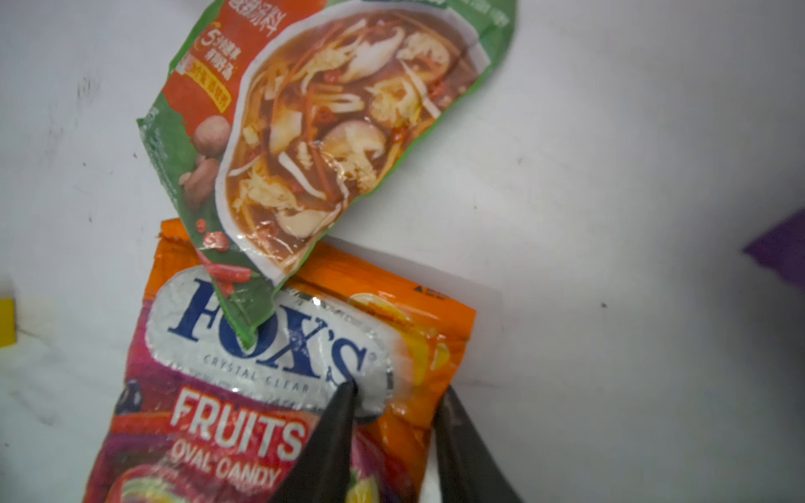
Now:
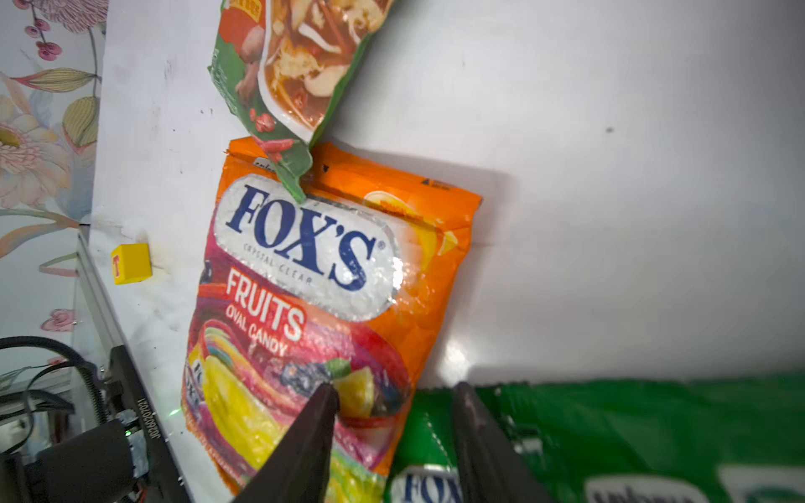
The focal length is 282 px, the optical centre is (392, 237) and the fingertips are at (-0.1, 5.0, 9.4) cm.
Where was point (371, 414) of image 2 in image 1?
out of view
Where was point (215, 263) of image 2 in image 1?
[149, 384]
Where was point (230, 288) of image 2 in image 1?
[180, 416]
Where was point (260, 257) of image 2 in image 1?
[234, 370]
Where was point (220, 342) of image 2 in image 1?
[155, 498]
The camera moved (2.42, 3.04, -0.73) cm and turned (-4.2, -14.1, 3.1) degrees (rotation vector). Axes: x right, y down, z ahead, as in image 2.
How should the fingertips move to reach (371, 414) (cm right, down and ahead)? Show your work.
Same point in image 1: out of view, so can't triangulate
Depth ≈ 9.1 cm
Right of the camera ≈ -0.7 cm
Down from the camera ≈ 5.4 cm
Offset = (right, down, depth) - fingertips = (-0.7, 5.4, 9.1) - (-0.1, 5.0, 9.4) = (-0.6, 0.4, -0.3) cm
Between the fingers? yes
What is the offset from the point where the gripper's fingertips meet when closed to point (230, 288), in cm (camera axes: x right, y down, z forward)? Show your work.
Same point in image 1: (180, 416)
Lens distortion: small
Corrected for the turn = (180, 416) rotated by (4.2, 14.1, -3.1) degrees = (286, 376)
Parallax in y = 376 - 288 = 88 px
Pixels from centre = 376 - 237 = 139 px
Depth = (focal length × move down - pixels from centre × move ahead) / parallax = (282 × 3.04 - 139 × (-0.73)) / 88 = (857.28 - (-101.47)) / 88 = 958.75 / 88 = 10.9 cm
Right of the camera ≈ -6.2 cm
Down from the camera ≈ 1.8 cm
Offset = (right, down, depth) - fingertips = (-6.2, 1.8, 10.9) - (-0.1, 5.0, 9.4) = (-6.1, -3.2, 1.5) cm
Between the fingers? no
